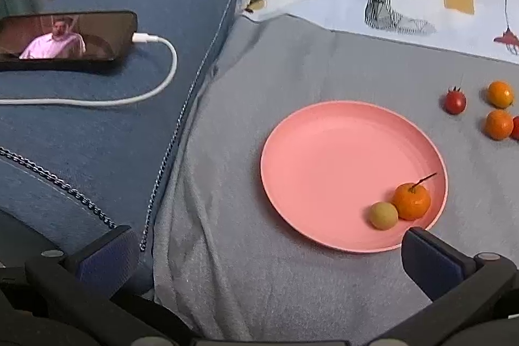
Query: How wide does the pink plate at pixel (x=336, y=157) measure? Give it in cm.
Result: 19.9
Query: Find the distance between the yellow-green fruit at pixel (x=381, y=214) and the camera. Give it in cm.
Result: 37.9
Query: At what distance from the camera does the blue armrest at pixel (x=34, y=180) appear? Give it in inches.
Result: 9.7
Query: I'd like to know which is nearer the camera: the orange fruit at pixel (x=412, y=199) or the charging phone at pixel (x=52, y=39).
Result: charging phone
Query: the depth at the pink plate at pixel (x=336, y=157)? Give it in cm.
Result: 44.5
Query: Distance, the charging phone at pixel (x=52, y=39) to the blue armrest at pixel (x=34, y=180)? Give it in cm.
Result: 14.4
